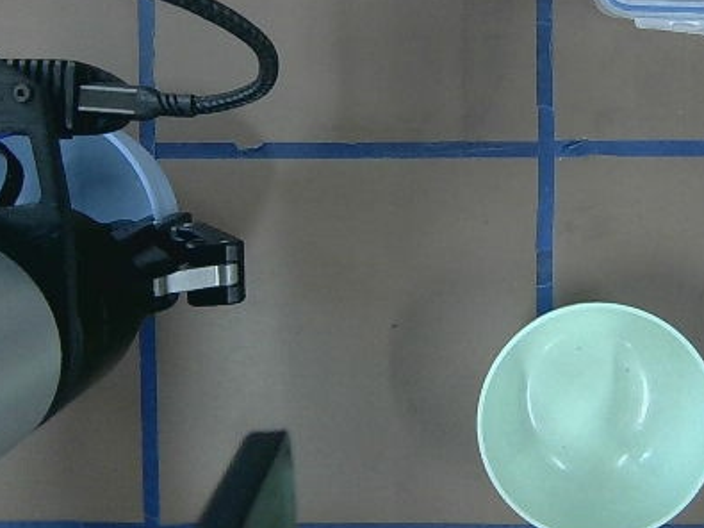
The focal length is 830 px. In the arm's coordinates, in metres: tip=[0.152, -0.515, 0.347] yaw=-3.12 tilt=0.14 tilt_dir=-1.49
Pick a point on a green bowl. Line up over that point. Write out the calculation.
Green bowl: pixel (599, 404)
Spot straight below the gripper: (505, 256)
Error right in the picture: about 0.055 m
Error up in the picture: about -0.089 m
Picture right, in the arm's axes = (cos(yaw), sin(yaw)) = (cos(-3.12), sin(-3.12)) = (-1.000, -0.022)
Picture up, in the arm's axes = (-sin(yaw), cos(yaw)) = (0.022, -1.000)
Move = error right * picture right + error up * picture up = 0.055 * (-1.000, -0.022) + (-0.089) * (0.022, -1.000) = (-0.057, 0.088) m
Target = tip + move = (0.152, -0.515) + (-0.057, 0.088) = (0.095, -0.427) m
Length of the move = sqrt((-0.057)^2 + 0.088^2) = 0.105 m
Lined up before moving (within 0.02 m)? 0.105 >= 0.02, so no
